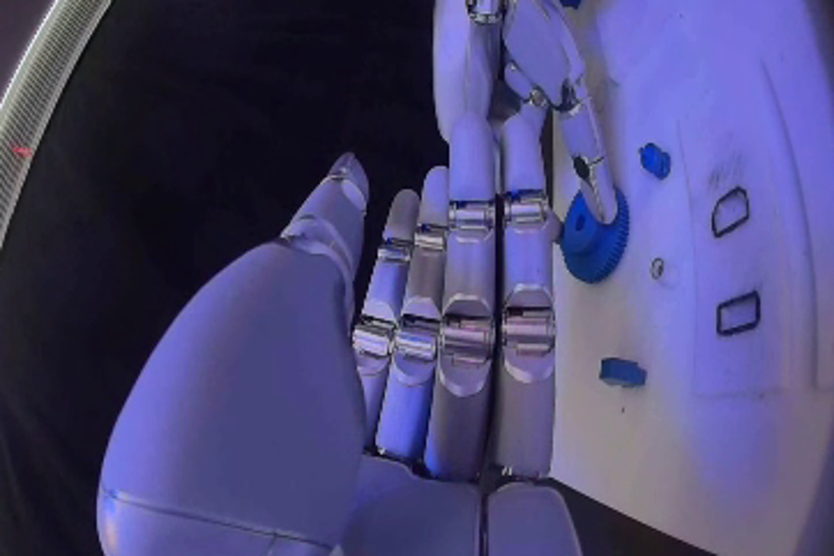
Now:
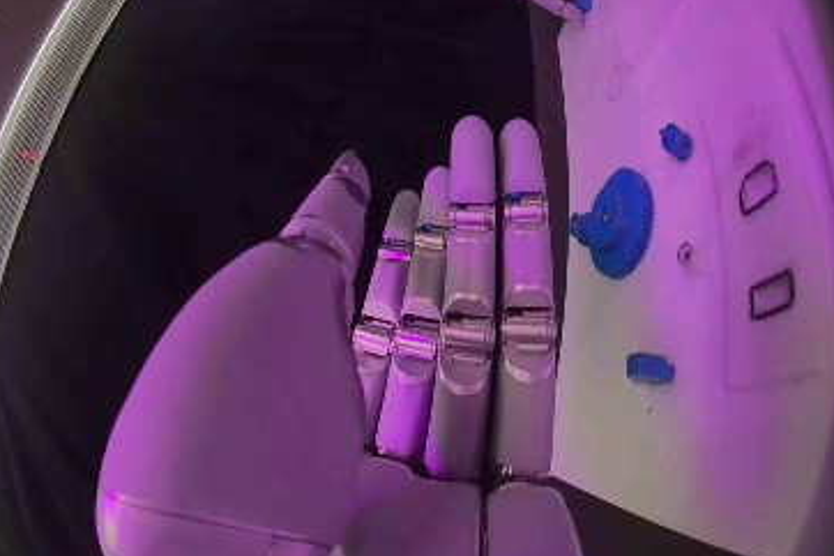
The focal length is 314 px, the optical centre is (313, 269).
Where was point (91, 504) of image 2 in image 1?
[90, 502]
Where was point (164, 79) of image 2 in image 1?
[157, 73]
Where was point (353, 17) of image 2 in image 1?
[346, 14]
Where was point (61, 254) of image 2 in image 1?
[53, 249]
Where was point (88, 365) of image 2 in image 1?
[82, 360]
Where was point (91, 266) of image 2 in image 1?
[83, 261]
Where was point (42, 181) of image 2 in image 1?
[34, 175]
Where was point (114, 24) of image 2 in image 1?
[105, 16]
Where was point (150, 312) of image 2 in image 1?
[144, 307]
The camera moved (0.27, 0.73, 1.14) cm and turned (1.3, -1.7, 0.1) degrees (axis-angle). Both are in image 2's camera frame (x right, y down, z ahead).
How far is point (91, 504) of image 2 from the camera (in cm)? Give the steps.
In image 1: (90, 502)
Lens distortion: too large to triangulate
Estimated depth ≈ 63.4 cm
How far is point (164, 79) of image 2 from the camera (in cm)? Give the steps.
In image 1: (157, 73)
Lens distortion: too large to triangulate
Estimated depth ≈ 89.6 cm
